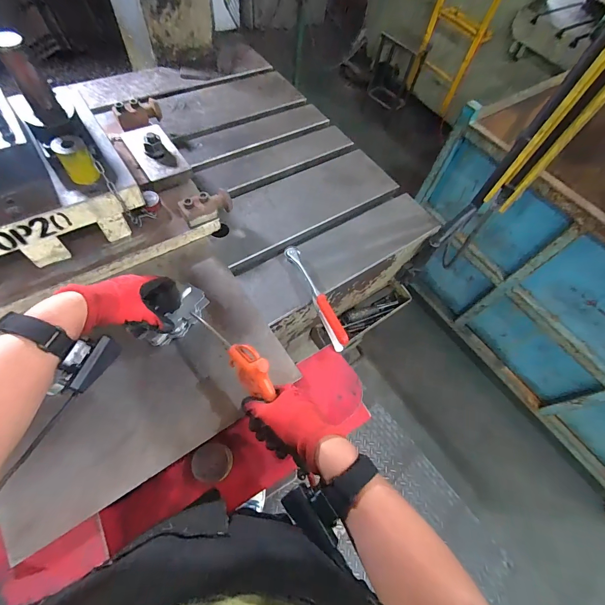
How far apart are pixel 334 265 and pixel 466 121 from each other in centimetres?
150.8

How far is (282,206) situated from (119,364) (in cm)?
46.7

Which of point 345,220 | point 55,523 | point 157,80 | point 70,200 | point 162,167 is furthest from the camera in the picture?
point 157,80

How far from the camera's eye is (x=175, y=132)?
82.0cm

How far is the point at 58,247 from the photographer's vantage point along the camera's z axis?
0.525 metres

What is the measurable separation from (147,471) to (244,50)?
4.189 feet

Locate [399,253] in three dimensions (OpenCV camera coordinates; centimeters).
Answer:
(22.8, -11.4, 75.1)

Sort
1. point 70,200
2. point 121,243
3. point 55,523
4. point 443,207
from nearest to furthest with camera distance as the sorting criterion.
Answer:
point 55,523
point 70,200
point 121,243
point 443,207

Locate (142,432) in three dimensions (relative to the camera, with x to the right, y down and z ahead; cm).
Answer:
(-23.5, 19.2, 47.2)

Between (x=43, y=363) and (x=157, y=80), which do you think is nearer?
(x=43, y=363)

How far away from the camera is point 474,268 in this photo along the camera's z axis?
6.368ft

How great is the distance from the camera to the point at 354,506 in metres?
0.346

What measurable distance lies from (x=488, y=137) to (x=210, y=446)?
6.376 ft

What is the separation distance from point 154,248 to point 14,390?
349 millimetres

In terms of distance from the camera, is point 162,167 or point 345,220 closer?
point 162,167

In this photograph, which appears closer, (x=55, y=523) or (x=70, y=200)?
(x=55, y=523)

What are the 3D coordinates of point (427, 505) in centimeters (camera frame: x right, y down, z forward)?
(51.6, 84.0, 132.6)

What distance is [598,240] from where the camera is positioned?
1.658 metres

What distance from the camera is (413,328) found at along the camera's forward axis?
89.49 inches

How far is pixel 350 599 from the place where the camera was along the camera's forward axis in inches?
9.53

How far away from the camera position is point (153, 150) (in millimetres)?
659

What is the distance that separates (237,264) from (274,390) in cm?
29.4

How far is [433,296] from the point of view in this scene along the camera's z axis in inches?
87.77
